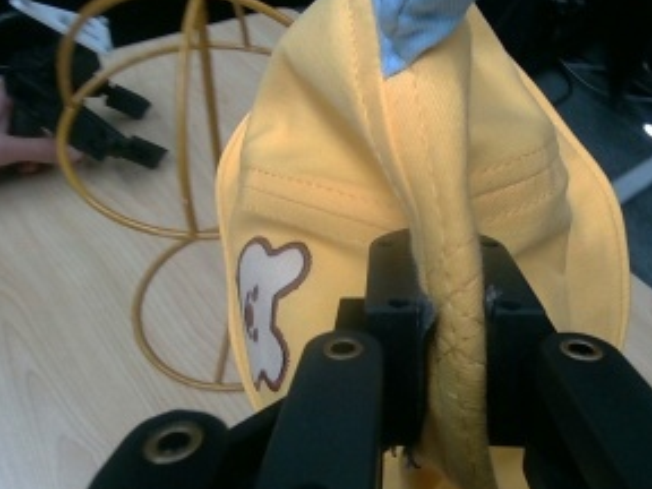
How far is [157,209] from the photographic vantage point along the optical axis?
484 mm

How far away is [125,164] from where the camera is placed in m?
0.518

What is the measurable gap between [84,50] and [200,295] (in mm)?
229

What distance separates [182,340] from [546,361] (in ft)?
1.201

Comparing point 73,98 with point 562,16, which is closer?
point 73,98

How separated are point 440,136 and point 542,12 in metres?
1.695

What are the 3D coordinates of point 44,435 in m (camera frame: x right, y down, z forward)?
(-0.188, 0.129, 0.352)

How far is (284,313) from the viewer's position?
141mm

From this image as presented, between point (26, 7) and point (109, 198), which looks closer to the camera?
point (26, 7)

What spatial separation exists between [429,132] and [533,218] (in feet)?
0.235

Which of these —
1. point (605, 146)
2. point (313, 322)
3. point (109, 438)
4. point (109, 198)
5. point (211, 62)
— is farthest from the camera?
point (605, 146)

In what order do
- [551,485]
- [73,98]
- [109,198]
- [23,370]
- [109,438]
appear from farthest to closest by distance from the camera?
[109,198] > [73,98] > [23,370] > [109,438] > [551,485]

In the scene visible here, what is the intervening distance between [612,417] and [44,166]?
21.89 inches

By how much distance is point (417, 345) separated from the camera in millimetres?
78

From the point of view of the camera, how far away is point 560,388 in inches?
2.42

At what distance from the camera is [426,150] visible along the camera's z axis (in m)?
0.086

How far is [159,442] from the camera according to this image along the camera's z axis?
0.196 ft

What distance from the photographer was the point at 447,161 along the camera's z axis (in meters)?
0.085

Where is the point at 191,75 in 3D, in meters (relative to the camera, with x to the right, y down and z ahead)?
(-0.160, -0.204, 0.619)

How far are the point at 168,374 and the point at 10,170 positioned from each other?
276 mm

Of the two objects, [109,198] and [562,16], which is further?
[562,16]

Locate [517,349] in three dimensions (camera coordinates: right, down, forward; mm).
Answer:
(30, 17, 75)

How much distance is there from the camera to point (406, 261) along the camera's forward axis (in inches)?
3.70
